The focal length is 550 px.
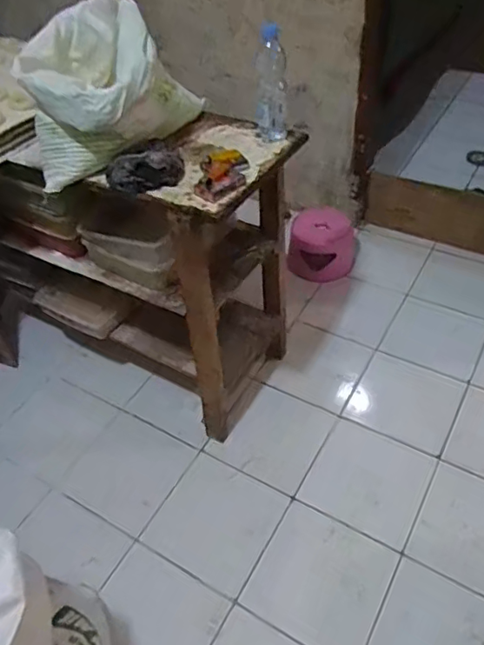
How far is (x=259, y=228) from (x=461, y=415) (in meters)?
0.82

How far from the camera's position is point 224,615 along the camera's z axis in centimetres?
128.6

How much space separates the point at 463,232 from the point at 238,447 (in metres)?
1.19

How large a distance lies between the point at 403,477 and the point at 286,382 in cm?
45.4

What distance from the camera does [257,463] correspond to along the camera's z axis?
156.5 centimetres

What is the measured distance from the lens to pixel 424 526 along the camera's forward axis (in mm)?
1396

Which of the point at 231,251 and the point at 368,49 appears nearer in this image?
the point at 231,251

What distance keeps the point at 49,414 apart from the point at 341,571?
99.2cm

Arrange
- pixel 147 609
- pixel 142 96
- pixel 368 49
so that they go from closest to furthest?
pixel 142 96 < pixel 147 609 < pixel 368 49

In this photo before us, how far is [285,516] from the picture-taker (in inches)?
56.92

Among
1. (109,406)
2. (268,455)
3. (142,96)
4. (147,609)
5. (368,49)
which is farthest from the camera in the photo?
(368,49)

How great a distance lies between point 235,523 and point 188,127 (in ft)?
3.36

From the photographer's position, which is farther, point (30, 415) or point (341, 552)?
point (30, 415)

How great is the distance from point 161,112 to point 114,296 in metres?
0.61

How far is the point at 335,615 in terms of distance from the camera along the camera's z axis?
4.221ft

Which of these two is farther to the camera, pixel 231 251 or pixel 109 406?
pixel 109 406

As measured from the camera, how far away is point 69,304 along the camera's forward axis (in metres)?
1.70

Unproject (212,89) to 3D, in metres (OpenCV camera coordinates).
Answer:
(-0.120, -0.946, 2.221)

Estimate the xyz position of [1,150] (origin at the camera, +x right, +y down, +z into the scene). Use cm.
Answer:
(-55.8, -39.8, 126.6)

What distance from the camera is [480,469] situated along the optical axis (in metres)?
1.45

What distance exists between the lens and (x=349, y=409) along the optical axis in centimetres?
166.8

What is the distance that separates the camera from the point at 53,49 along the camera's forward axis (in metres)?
1.24

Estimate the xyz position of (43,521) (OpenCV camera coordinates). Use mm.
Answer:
(-540, 538, 1500)
